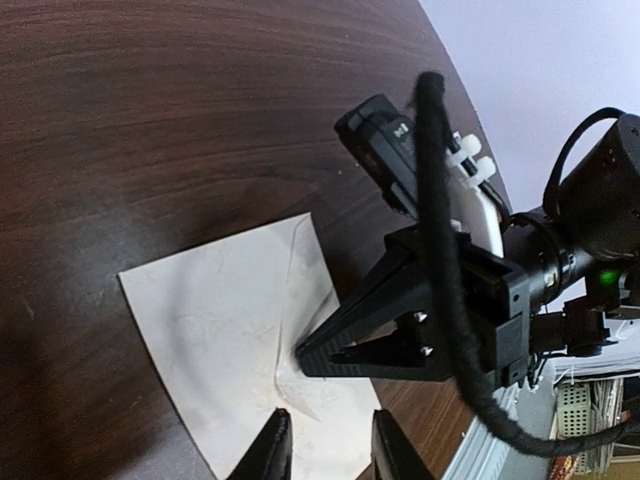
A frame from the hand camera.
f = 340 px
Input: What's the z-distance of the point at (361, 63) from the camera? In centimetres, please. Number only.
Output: 28.5
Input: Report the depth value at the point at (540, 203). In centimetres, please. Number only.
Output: 54.9
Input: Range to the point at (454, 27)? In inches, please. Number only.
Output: 20.9
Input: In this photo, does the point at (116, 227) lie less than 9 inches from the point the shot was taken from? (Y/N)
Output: Y
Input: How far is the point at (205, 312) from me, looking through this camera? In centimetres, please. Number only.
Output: 14.0
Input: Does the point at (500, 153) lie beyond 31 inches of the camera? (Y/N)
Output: N
